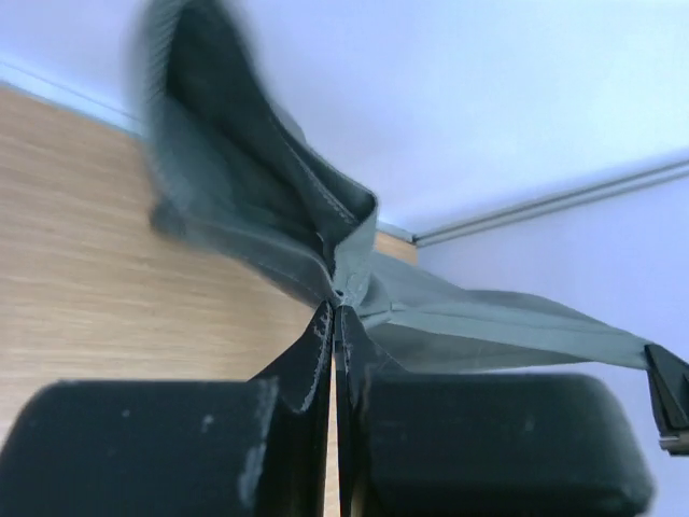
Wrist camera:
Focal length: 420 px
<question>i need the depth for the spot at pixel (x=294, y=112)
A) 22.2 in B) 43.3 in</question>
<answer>A)</answer>
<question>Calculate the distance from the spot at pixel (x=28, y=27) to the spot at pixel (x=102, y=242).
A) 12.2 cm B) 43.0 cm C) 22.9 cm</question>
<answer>C)</answer>
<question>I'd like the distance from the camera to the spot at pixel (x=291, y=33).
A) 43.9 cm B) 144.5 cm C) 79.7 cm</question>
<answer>A)</answer>
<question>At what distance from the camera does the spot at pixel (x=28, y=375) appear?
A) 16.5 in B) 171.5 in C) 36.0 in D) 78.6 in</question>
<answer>A)</answer>
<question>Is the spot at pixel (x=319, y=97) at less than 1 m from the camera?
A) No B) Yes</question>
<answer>B)</answer>
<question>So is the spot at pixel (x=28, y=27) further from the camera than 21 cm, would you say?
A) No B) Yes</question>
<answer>B)</answer>
